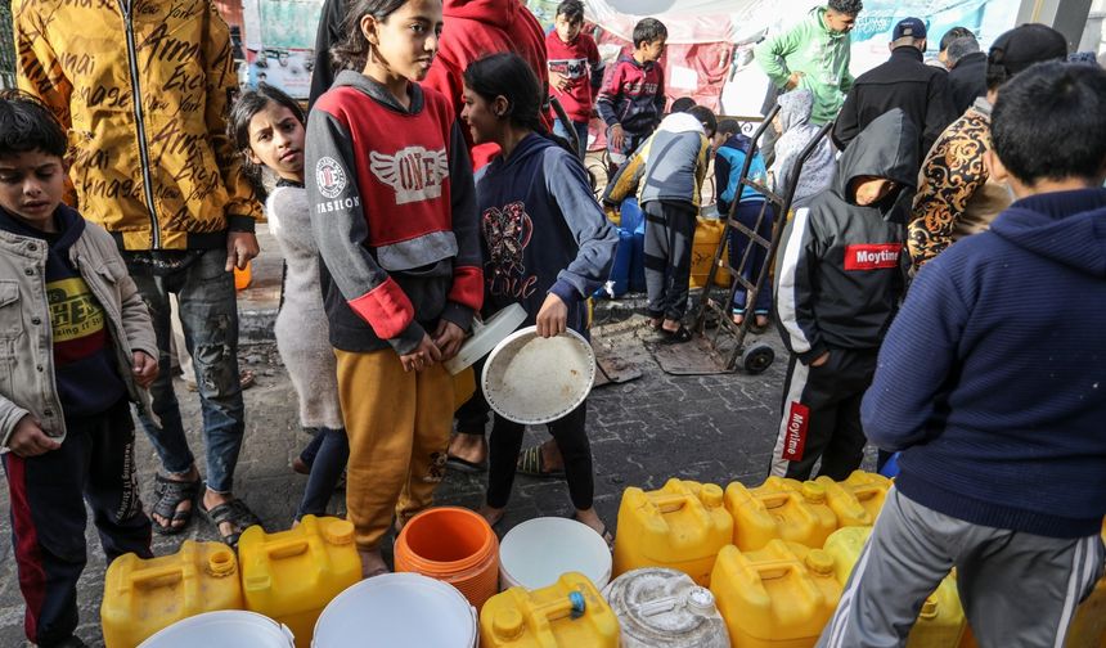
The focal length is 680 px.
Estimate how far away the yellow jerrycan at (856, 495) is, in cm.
262.7
